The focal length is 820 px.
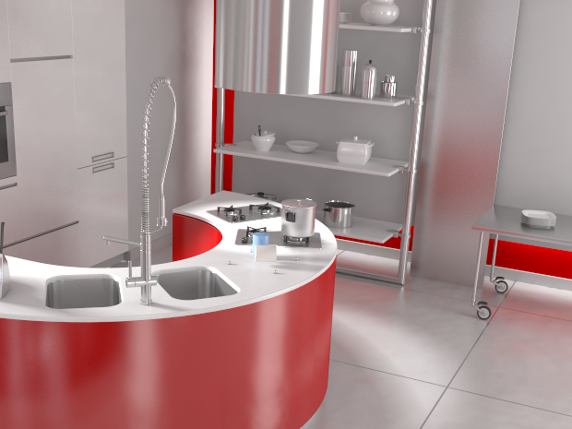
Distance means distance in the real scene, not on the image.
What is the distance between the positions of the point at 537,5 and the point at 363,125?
5.16 ft

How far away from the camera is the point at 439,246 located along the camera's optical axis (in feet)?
21.3

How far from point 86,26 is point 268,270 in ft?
9.22

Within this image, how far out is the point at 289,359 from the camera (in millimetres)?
3772

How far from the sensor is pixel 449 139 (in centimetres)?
627

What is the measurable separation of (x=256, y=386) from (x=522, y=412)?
168 centimetres

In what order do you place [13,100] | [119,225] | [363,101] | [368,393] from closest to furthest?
1. [368,393]
2. [13,100]
3. [363,101]
4. [119,225]

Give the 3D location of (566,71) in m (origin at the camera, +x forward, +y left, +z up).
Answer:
(5.87, -2.00, 1.02)

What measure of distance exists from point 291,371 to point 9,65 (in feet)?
9.10

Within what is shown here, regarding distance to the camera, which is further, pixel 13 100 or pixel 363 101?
pixel 363 101

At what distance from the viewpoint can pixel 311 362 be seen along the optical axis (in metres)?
3.98

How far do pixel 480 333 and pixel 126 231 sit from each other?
2.89 metres

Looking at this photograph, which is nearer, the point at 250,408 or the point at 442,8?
the point at 250,408

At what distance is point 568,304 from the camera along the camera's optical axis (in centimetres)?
614

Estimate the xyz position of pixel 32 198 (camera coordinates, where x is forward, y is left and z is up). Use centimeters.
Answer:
(554, 170, 10)

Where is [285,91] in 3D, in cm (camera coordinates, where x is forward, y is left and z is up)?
(414, 0, 61)

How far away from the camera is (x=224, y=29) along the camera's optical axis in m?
4.19

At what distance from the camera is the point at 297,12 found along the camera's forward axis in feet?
13.3

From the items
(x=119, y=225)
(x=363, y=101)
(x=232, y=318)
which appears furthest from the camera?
(x=119, y=225)

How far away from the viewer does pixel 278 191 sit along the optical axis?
7.07 m

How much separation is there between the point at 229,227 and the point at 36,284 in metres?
1.29

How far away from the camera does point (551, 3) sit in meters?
5.82

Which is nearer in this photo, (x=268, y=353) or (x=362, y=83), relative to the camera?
(x=268, y=353)
